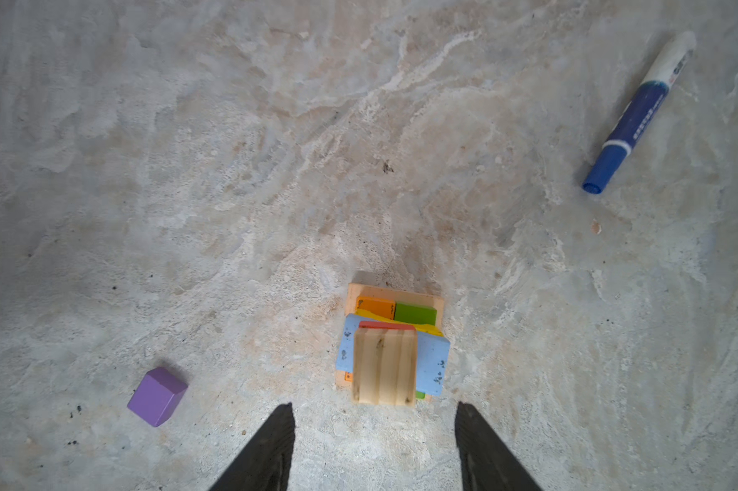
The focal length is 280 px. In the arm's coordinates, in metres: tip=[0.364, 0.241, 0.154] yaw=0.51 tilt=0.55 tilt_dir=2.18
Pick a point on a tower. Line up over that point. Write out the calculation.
Tower: at (385, 365)
Going straight down, the gripper lands at: (374, 385)
Gap right in the image ≈ 0.005 m
Gap up in the image ≈ 0.009 m
Image right, in the arm's axes = (cos(yaw), sin(yaw)) = (cos(0.51), sin(0.51)) = (0.873, 0.488)
Image up, in the arm's axes = (-sin(yaw), cos(yaw)) = (-0.488, 0.873)
Move = gap right * image right + gap up * image up = 0.005 * (0.873, 0.488) + 0.009 * (-0.488, 0.873) = (0.000, 0.010) m
Target = tip + move = (0.364, 0.241) + (0.000, 0.010) = (0.364, 0.251) m
Length of the move = sqrt(0.000^2 + 0.010^2) = 0.010 m
Lined up already (within 0.02 m)? 0.010 < 0.02, so yes
